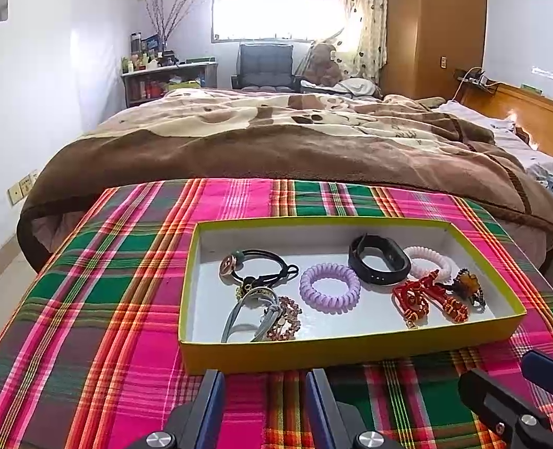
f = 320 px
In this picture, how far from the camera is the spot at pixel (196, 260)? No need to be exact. 11 inches
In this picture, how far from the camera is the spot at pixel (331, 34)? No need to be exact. 98 inches
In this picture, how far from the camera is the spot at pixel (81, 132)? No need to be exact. 71 inches
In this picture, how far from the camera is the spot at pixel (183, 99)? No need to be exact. 53 inches
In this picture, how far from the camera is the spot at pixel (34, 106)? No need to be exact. 51 inches
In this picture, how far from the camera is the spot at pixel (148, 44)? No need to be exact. 97 inches
